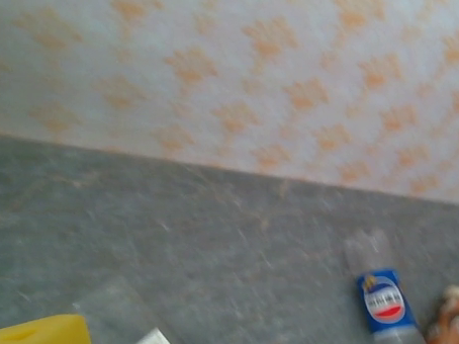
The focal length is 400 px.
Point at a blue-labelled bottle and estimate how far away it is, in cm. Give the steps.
Position in the image: (399, 343)
Edges: (371, 329), (412, 317)
Size in pixels = sqrt((412 - 371)**2 + (329 - 317)**2) = 43 px
Physical size ~ 5.5 cm
Depth = focal length * physical size / size in pixels = 400 * 5.5 / 43 = 51.2 cm
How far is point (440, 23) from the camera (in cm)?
42.9
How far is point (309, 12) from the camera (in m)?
0.404
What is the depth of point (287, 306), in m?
0.504
